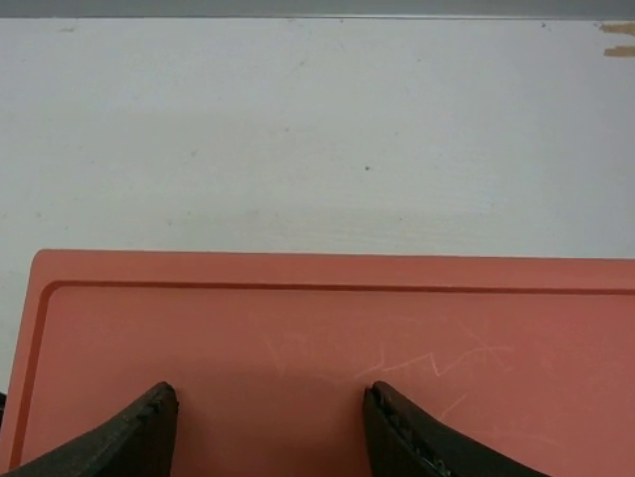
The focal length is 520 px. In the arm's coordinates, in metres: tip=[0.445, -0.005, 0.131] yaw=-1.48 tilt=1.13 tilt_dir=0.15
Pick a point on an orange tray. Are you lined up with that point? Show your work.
Orange tray: pixel (547, 359)
Where the gripper would land if it went straight down: (270, 396)
Error right in the picture ≈ 0.080 m
Error up in the picture ≈ 0.009 m
Picture right, in the arm's axes = (cos(yaw), sin(yaw)) = (cos(-1.48), sin(-1.48)) = (0.091, -0.996)
Picture up, in the arm's axes = (-sin(yaw), cos(yaw)) = (0.996, 0.091)
Move = error right × picture right + error up × picture up = 0.080 × (0.091, -0.996) + 0.009 × (0.996, 0.091) = (0.016, -0.079) m
Target = tip + move = (0.445, -0.005) + (0.016, -0.079) = (0.461, -0.084) m
Distance to move = √(0.016² + (-0.079)²) = 0.081 m
Lined up (within 0.02 m)? 0.081 ≥ 0.02, so no
